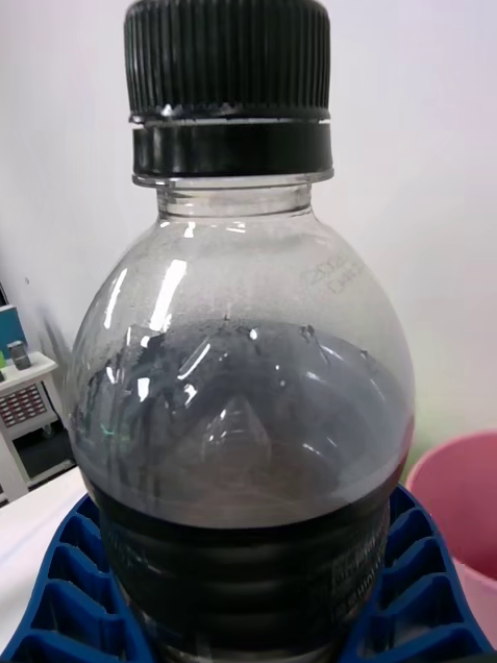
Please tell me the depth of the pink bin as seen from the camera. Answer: 35.5 centimetres
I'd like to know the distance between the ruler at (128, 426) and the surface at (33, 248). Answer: not visible
